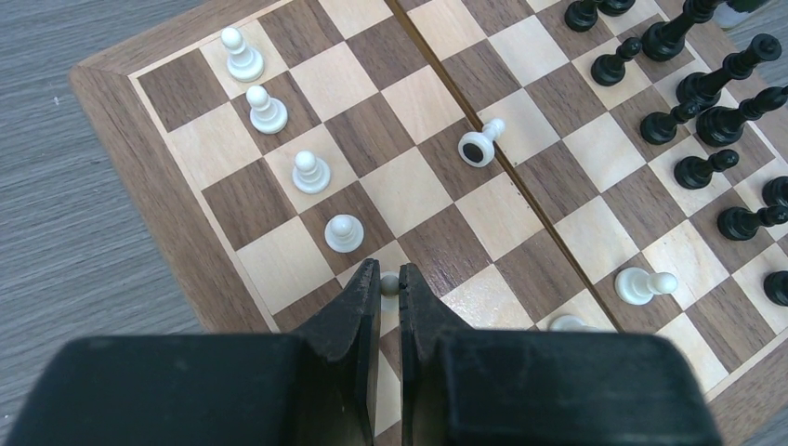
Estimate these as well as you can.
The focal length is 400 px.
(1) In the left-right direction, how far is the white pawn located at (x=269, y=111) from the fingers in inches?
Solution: left 1.9 inches
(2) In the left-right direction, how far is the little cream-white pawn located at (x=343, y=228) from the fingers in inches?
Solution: left 0.7 inches
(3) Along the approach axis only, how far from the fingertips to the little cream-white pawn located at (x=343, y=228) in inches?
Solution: 0.8 inches
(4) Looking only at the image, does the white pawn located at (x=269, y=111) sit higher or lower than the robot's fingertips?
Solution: higher
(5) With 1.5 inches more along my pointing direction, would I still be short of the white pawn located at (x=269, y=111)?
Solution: yes
